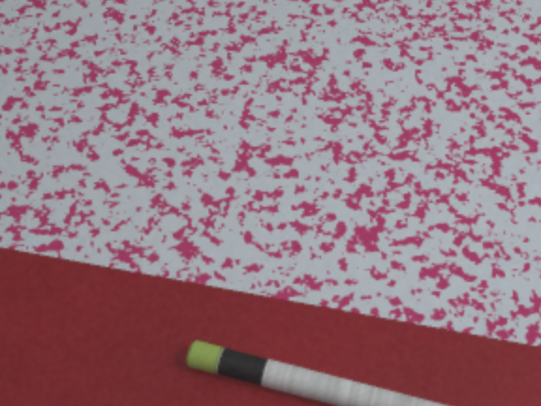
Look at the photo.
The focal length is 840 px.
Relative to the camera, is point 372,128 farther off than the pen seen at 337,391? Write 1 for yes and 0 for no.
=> 1
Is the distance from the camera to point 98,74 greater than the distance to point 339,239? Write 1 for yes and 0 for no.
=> 1
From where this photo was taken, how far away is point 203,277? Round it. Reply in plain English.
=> It's 33 cm away.
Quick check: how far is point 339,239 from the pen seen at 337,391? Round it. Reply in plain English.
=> Approximately 7 cm.
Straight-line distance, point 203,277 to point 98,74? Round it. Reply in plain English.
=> They're about 12 cm apart.
